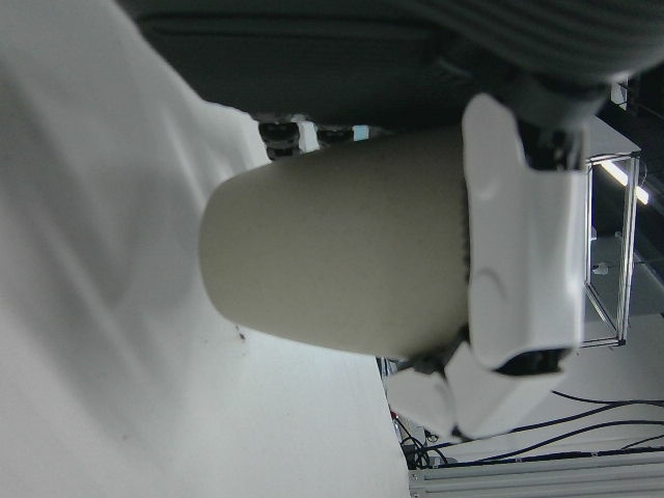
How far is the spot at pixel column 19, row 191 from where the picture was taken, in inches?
5
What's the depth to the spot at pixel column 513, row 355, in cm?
8
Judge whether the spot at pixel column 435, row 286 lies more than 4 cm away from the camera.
Yes
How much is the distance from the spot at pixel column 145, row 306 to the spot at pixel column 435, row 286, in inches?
4
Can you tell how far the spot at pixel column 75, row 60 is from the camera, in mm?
150
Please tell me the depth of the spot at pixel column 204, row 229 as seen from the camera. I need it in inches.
6
